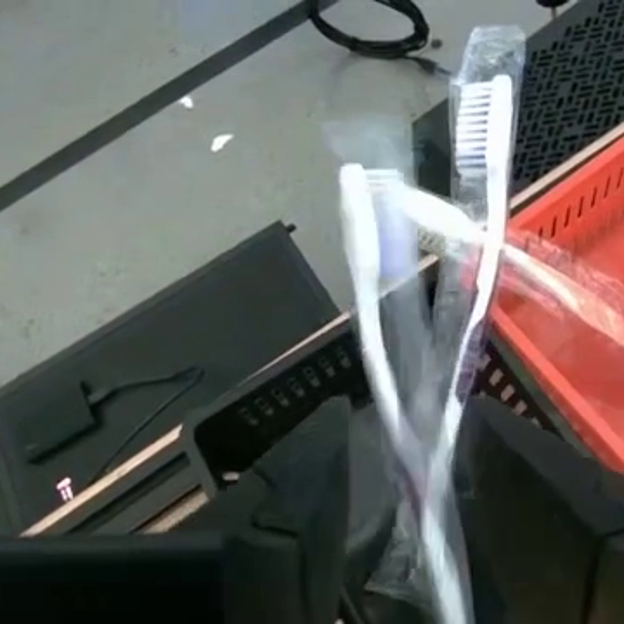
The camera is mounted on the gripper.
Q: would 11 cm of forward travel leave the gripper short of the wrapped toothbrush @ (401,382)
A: nope
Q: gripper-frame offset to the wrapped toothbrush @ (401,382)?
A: right 0.5 cm; down 2.6 cm; forward 6.7 cm
